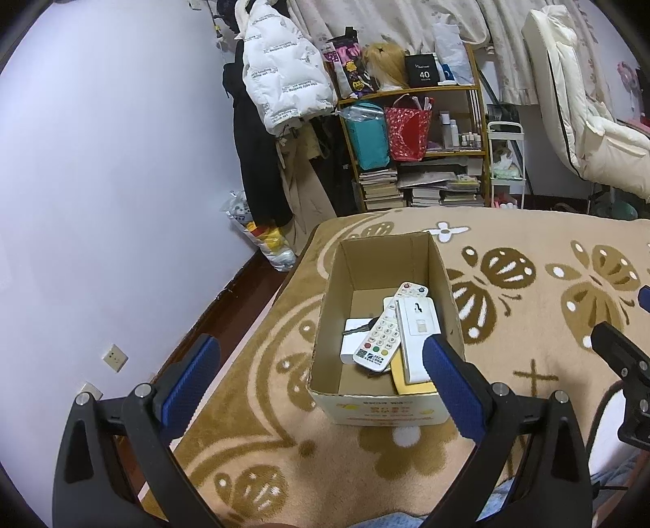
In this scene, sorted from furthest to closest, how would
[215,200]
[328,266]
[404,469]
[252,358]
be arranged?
[215,200], [328,266], [252,358], [404,469]

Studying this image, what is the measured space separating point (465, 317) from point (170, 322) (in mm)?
1104

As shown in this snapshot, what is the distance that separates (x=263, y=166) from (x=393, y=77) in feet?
2.45

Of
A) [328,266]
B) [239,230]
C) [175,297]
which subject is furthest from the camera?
[239,230]

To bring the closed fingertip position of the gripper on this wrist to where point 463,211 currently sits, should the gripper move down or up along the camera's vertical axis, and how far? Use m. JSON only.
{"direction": "up", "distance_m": 0.177}

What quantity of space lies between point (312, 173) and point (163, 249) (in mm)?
781

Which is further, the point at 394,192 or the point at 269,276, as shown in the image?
the point at 269,276

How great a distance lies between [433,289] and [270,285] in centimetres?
113.5

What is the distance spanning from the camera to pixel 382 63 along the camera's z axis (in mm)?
848

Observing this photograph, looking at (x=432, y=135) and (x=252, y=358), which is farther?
(x=432, y=135)

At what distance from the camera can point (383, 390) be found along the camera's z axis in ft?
0.93

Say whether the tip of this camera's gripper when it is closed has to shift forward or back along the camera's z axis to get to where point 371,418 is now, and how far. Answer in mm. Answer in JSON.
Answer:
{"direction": "forward", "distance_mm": 98}

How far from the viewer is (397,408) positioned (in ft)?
0.65

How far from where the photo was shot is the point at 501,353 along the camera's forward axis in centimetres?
26.4

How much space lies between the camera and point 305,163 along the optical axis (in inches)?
44.62

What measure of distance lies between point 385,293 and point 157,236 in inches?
37.51

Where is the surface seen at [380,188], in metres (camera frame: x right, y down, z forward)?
(0.296, -0.387, 1.194)

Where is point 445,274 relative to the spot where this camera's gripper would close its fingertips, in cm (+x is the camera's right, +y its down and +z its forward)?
(14.5, -2.4, 13.9)

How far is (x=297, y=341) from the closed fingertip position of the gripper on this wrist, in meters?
0.29

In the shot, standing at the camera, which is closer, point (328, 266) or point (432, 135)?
point (328, 266)

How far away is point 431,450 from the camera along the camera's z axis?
0.20m

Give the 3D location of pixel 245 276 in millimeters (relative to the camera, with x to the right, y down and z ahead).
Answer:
(-424, 61, 1354)

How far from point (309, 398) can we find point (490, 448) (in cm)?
31.0

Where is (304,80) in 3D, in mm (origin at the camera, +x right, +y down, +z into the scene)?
(-66, -689, 748)

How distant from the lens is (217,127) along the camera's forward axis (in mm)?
1091

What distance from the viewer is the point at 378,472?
0.20 meters

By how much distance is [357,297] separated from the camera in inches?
16.98
